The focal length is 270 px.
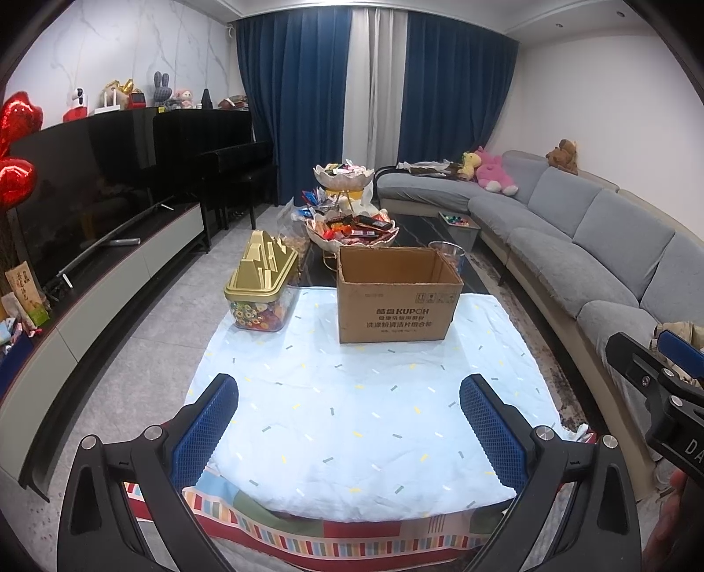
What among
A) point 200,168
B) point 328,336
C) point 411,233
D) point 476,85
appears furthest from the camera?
point 476,85

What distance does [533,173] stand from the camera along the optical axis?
1.821m

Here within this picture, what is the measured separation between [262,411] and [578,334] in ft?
3.764

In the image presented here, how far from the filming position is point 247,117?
2.244 metres

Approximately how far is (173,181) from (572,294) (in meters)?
2.429

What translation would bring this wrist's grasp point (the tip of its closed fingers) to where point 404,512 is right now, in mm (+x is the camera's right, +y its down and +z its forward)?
(76, 255, 148)

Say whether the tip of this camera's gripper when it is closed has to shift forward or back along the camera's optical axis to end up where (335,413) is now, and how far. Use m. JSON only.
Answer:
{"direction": "forward", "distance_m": 0.286}

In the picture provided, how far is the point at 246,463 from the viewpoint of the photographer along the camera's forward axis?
33.0cm

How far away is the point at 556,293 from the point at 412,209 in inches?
54.51

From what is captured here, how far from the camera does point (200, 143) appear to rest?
1.609 metres

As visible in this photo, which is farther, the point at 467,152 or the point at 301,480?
the point at 467,152

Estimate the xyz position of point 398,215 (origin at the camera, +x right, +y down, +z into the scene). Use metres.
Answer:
(0.241, -0.407, 1.261)

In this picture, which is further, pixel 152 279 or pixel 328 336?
pixel 152 279

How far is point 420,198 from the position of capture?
77.74 inches

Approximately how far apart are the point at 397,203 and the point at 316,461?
79.60 inches

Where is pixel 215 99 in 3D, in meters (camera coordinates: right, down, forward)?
(-1.352, -2.022, 1.936)

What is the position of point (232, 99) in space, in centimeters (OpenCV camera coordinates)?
(-117.3, -202.0, 200.0)

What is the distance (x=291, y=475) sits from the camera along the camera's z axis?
12.73 inches

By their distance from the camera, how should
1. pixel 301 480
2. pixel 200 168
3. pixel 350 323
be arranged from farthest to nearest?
pixel 200 168, pixel 350 323, pixel 301 480

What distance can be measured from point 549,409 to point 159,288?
1.820 meters

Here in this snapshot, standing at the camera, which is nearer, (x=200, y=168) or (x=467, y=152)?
(x=200, y=168)

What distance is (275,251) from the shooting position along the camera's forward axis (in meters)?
0.573

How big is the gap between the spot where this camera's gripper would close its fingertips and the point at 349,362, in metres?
0.390

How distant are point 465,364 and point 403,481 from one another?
0.920ft

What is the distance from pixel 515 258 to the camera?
4.345 ft

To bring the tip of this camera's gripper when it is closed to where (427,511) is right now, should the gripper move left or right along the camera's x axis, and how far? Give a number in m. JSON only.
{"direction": "right", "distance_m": 0.109}

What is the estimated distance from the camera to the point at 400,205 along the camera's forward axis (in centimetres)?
205.0
